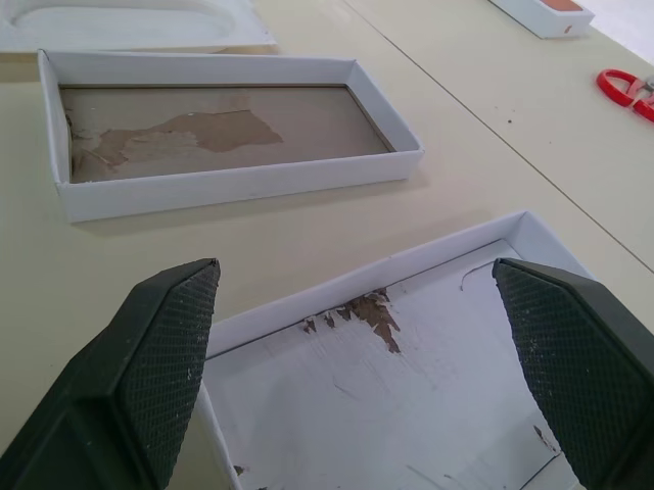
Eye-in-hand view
Input: Compute the depth of the spot at <284, 79> in camera coordinates. Answer in a sentence.
Output: The photo places the spot at <284, 79> at a depth of 0.30 meters.
Input: Out of the lid near <409, 387> and the box near <221, 128>, which is closer in? Answer in a sentence.
Output: Between the lid near <409, 387> and the box near <221, 128>, the one more in the foreground is the lid.
Input: Tell me the distance between the box near <221, 128> and the lid near <409, 387>. Answer in a sentence.
Output: The Euclidean distance from the box near <221, 128> to the lid near <409, 387> measures 0.19 meters.
Input: Tell me how far into the scene the spot at <535, 341> sits, measured from the camera. Answer in a sentence.
Output: The z-distance from the camera to the spot at <535, 341> is 0.08 meters.
Input: Straight-line distance, the spot at <450, 290> to the spot at <137, 217>? Answer in a sentence.
Output: The distance separating the spot at <450, 290> and the spot at <137, 217> is roughly 0.17 meters.
Input: Give me the depth of the spot at <137, 217>. Answer in a sentence.
Output: The distance between the lens and the spot at <137, 217> is 0.20 meters.
Input: I'm checking: the spot at <337, 291> further than 0.4 meters from the camera?
Output: Nope
Input: How far from the camera would you say the spot at <308, 70> is? Answer in a sentence.
Output: From the look of it, the spot at <308, 70> is 0.30 meters from the camera.
